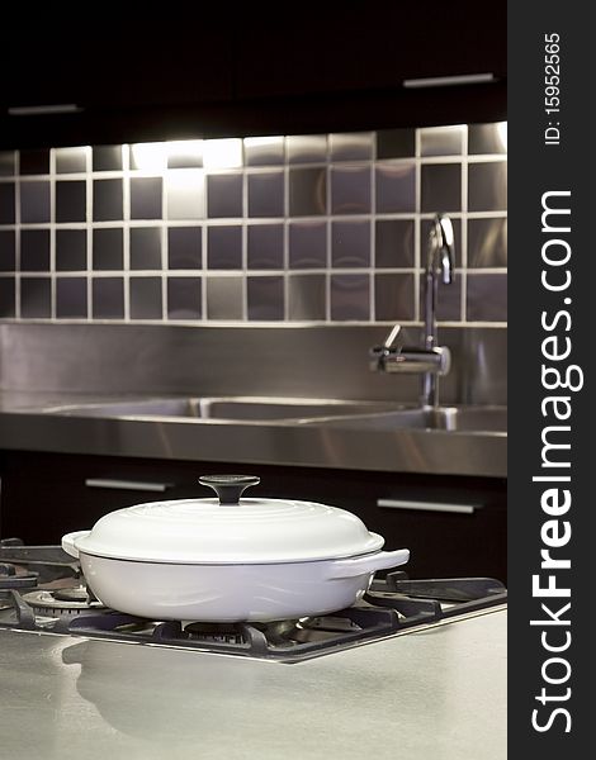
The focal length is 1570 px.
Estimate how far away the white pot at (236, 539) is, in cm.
115.6
